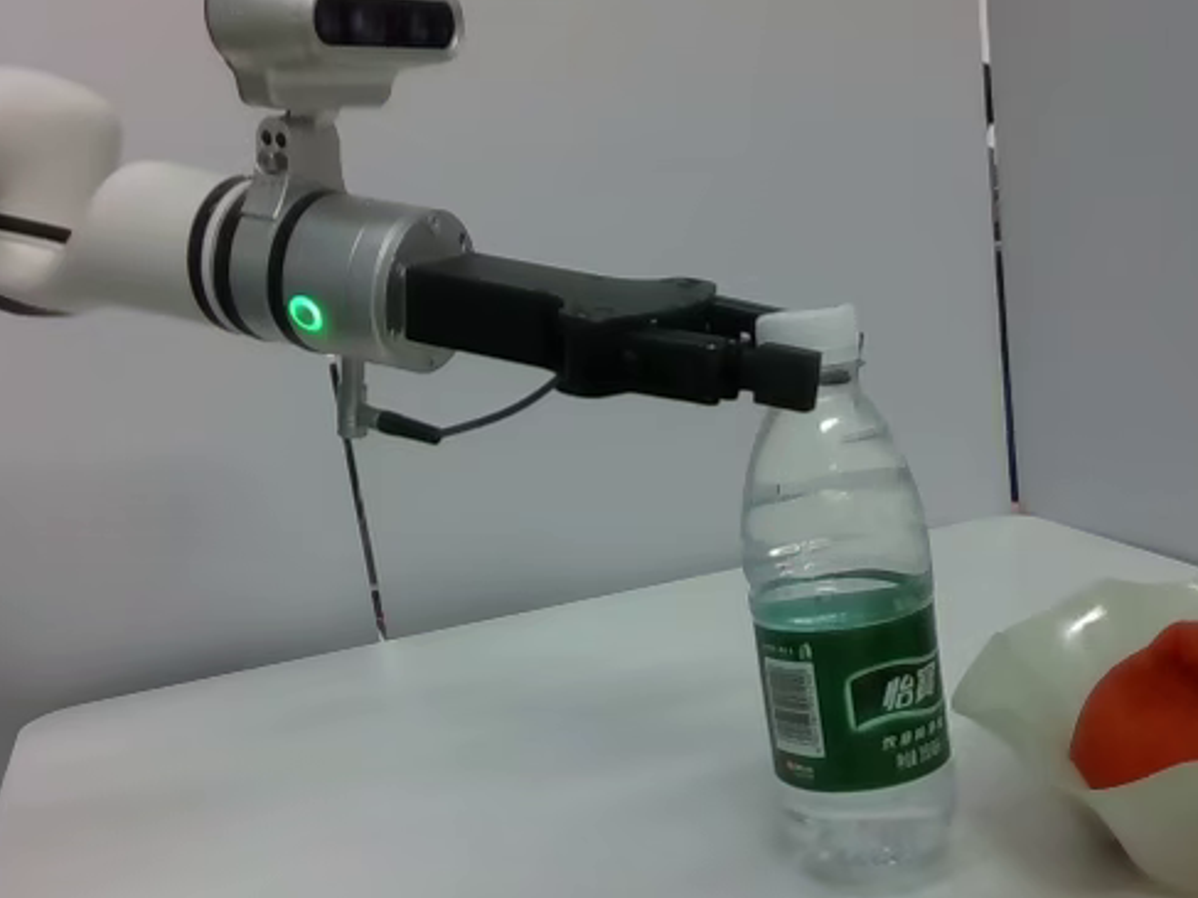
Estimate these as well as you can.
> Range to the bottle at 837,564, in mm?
464 mm
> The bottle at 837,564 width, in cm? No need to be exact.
6 cm
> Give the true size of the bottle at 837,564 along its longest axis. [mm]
186 mm
